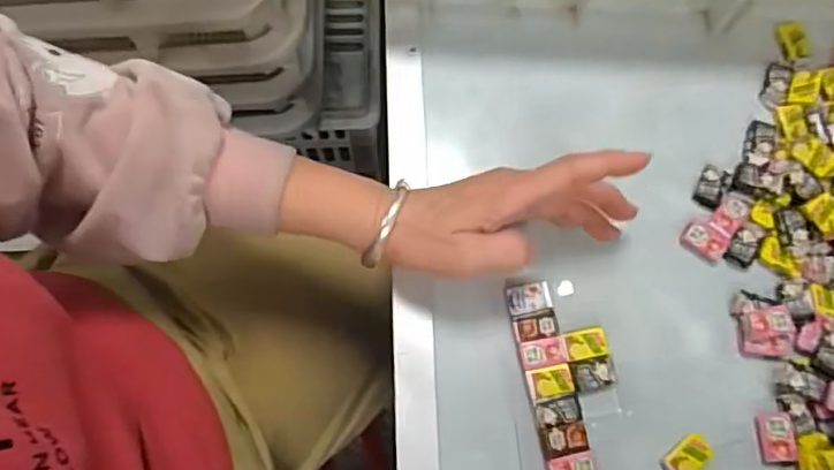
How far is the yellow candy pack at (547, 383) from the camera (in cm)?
37.9
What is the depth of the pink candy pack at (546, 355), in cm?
38.5
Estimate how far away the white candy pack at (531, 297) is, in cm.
39.4
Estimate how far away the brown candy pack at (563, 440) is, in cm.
37.0
